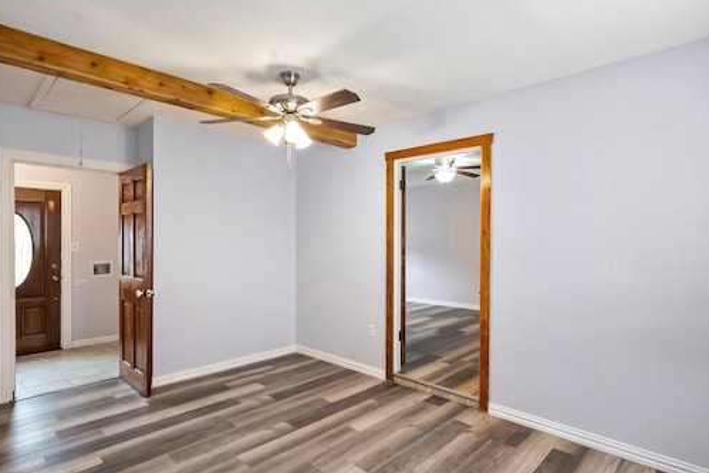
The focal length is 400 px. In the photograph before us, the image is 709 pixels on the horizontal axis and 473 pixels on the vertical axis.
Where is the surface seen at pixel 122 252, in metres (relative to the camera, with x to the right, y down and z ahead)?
(-2.33, 0.16, 4.32)

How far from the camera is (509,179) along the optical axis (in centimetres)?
309

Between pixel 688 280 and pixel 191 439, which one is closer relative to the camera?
pixel 688 280

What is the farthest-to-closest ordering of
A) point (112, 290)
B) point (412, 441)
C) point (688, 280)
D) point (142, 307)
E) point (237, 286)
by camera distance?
point (112, 290) → point (237, 286) → point (142, 307) → point (412, 441) → point (688, 280)

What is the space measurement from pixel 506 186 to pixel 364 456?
2.22 meters

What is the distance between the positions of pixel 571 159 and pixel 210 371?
12.9 feet

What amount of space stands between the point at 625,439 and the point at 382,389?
6.53ft

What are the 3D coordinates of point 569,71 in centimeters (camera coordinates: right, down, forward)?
(150, -115, 270)

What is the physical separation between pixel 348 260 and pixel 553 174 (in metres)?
2.28

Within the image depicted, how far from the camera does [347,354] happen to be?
441 centimetres

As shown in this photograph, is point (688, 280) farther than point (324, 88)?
No

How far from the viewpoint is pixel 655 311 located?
233 centimetres

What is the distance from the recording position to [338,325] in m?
4.50

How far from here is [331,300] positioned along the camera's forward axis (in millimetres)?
4588

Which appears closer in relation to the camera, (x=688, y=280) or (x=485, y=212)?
(x=688, y=280)

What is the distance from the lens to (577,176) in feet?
8.88

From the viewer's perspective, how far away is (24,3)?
2197 millimetres

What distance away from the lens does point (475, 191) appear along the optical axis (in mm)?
7688

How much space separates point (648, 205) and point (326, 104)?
2.15 meters

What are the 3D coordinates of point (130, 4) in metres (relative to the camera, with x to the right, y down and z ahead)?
(-1.11, -1.16, 2.15)

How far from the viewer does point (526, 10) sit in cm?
202

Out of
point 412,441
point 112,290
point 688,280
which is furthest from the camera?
point 112,290

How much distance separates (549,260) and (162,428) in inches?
124
